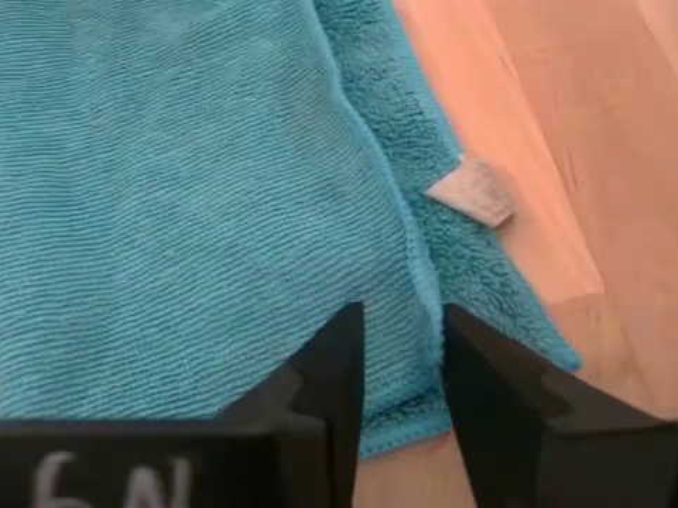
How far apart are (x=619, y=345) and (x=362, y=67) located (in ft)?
0.377

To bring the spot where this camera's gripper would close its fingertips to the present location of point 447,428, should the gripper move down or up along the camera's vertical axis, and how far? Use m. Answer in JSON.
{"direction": "down", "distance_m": 0.024}

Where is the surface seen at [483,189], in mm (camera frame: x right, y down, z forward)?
(42, -19, 132)

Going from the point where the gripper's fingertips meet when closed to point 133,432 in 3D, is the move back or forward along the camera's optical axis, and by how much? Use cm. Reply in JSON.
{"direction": "back", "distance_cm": 7.3}

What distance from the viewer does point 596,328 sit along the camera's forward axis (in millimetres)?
118

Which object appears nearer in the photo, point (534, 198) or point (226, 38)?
point (534, 198)

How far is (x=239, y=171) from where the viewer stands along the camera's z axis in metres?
0.143

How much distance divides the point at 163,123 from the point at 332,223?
70 mm

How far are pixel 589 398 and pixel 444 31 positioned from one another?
0.141 metres

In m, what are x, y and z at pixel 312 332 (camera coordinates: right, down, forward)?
(-0.007, 0.021, 0.122)

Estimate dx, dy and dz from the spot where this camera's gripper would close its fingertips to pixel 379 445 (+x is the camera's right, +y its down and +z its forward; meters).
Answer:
(-0.006, 0.029, 0.005)

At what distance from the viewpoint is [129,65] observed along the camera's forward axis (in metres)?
0.164

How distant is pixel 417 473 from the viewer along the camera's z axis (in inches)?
4.41

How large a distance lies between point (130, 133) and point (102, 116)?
1.4 centimetres

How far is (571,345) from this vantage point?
11.7 centimetres

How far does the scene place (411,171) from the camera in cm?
13.6

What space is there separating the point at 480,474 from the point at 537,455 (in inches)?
0.92

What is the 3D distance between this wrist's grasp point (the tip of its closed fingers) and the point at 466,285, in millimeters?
25

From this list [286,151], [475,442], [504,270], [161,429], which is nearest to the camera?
[161,429]

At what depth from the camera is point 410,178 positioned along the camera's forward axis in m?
0.135

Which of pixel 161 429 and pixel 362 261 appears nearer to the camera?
pixel 161 429

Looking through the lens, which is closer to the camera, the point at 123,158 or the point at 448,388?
the point at 448,388

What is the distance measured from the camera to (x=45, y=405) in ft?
0.405

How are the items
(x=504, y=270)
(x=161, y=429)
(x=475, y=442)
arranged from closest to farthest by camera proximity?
(x=161, y=429) → (x=475, y=442) → (x=504, y=270)

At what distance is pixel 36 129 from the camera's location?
157mm

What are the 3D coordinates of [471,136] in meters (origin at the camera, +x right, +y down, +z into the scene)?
(0.042, -0.038, 0.145)

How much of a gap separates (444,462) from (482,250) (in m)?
0.056
